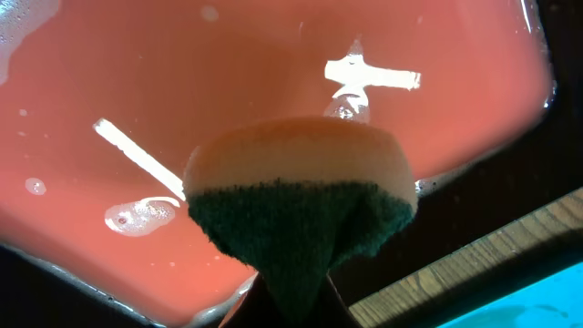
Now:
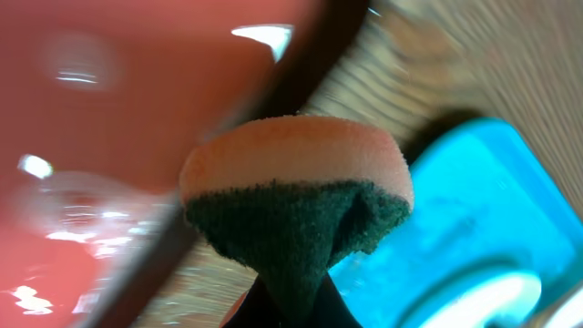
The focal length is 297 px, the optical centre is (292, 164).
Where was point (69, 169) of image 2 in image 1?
hidden
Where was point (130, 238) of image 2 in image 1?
hidden
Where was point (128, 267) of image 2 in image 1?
hidden
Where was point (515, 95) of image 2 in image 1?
out of view
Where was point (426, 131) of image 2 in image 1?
[564, 240]
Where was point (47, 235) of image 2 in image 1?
hidden
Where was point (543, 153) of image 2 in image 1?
out of view
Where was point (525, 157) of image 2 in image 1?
out of view
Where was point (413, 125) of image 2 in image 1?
[555, 231]
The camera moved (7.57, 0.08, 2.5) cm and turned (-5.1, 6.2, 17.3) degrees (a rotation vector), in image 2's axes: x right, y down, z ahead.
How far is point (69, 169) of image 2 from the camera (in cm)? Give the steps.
Match in image 1: hidden, so can't triangulate
Depth by eye ~ 12.4 cm
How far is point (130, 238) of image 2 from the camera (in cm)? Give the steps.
Match in image 1: hidden, so can't triangulate
Depth by eye ~ 15.0 cm
